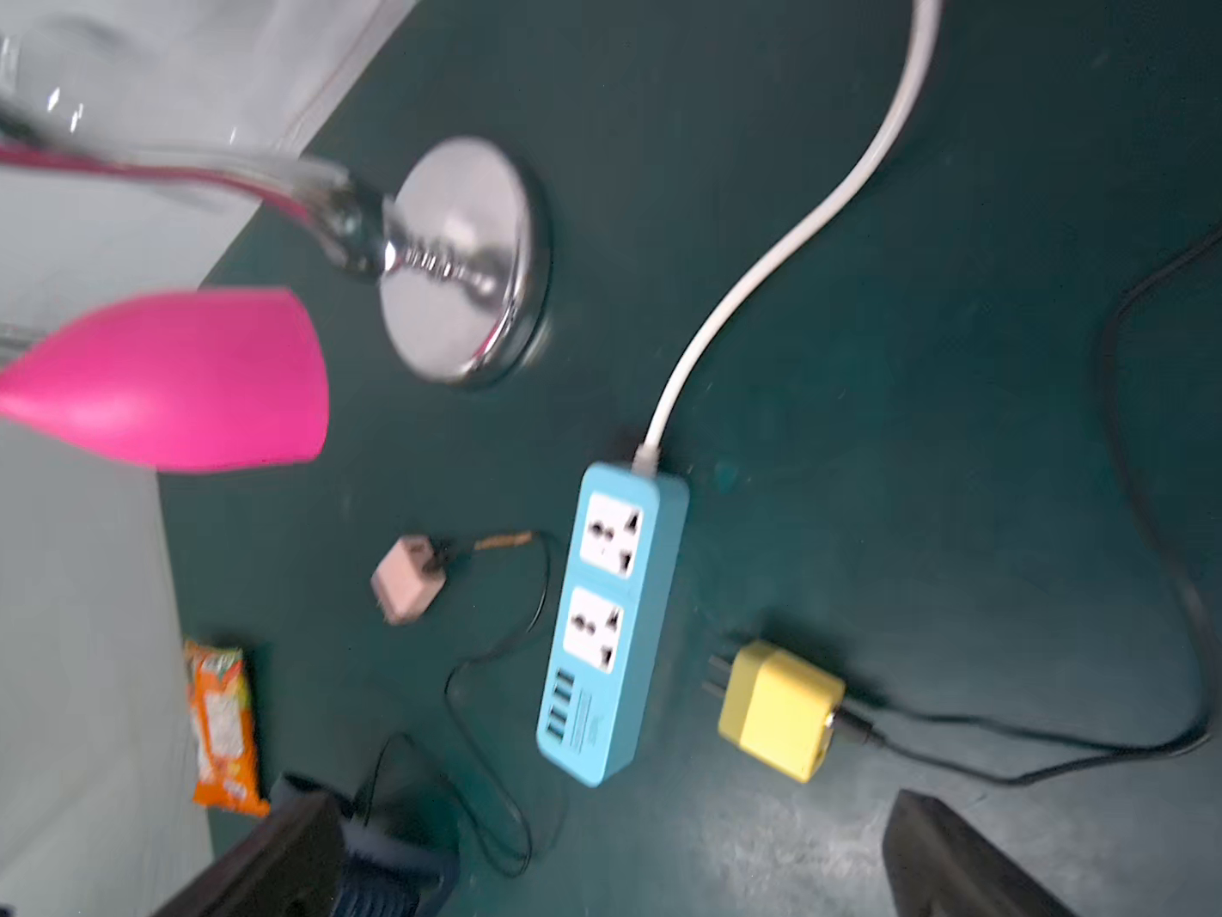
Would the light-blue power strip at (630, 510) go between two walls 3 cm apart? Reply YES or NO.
NO
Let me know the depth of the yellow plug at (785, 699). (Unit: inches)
It's about 10.1 in away.
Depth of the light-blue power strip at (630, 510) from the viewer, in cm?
29.5 cm from the camera.
